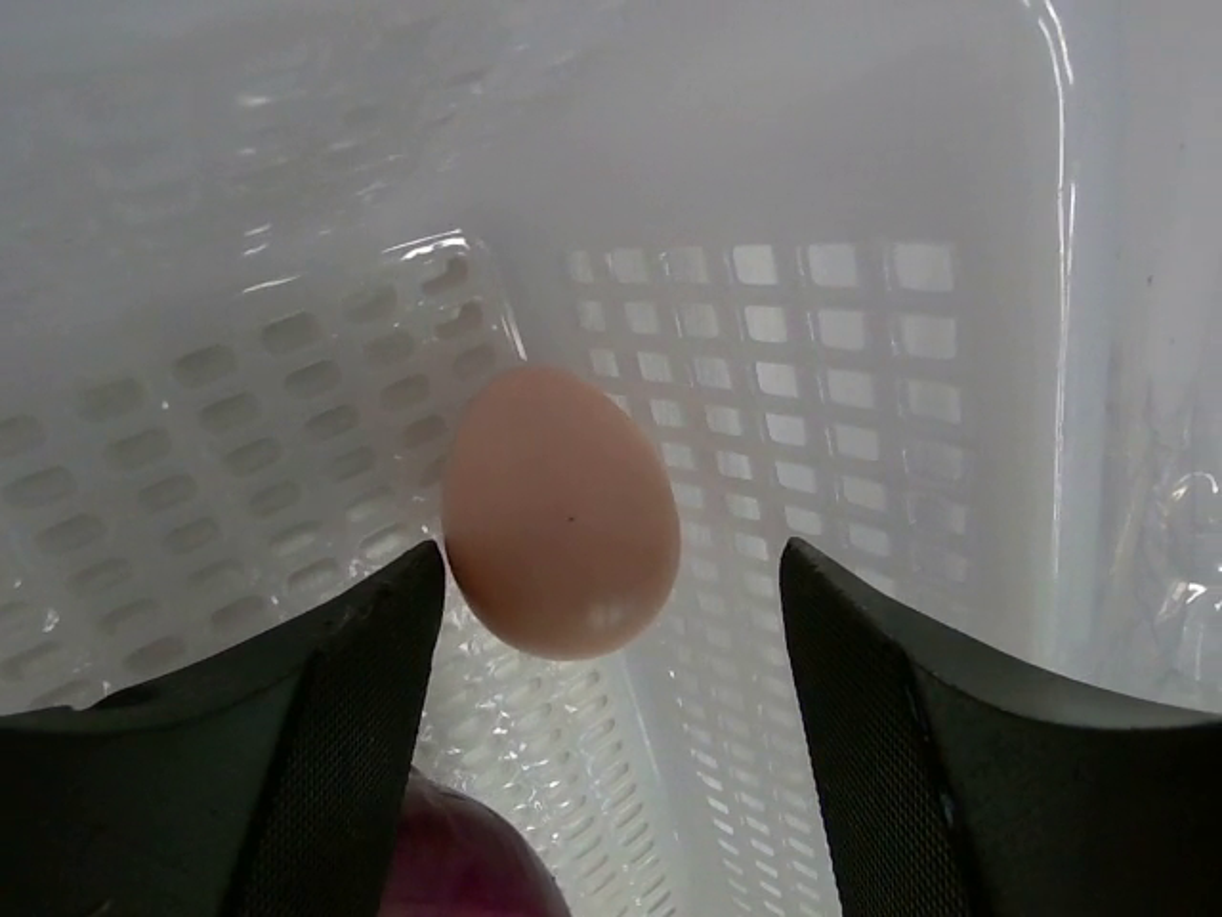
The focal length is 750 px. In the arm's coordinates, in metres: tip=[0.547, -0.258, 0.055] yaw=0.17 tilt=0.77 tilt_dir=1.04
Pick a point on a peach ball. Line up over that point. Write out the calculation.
Peach ball: pixel (562, 512)
Spot straight below the gripper: (608, 553)
Offset right in the picture ≈ -0.013 m
Offset up in the picture ≈ 0.012 m
Picture right, in the arm's axes = (cos(yaw), sin(yaw)) = (cos(0.17), sin(0.17)) = (0.986, 0.169)
Picture up, in the arm's axes = (-sin(yaw), cos(yaw)) = (-0.169, 0.986)
Move = offset right · picture right + offset up · picture up = -0.013 · (0.986, 0.169) + 0.012 · (-0.169, 0.986) = (-0.015, 0.010) m
New position = tip + move = (0.547, -0.258) + (-0.015, 0.010) = (0.532, -0.248) m
Length of the move = √((-0.015)² + 0.010²) = 0.018 m
Lined up before the move (within 0.02 m)? 0.018 < 0.02, so yes
